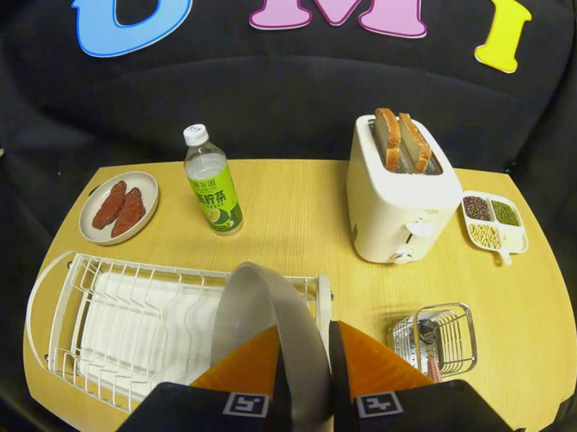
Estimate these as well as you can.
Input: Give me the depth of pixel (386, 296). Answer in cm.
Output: 34.8
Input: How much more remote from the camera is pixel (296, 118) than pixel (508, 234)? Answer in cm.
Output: 15.3
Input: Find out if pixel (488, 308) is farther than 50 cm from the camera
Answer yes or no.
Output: No
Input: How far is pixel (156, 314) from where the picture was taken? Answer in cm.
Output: 32.5
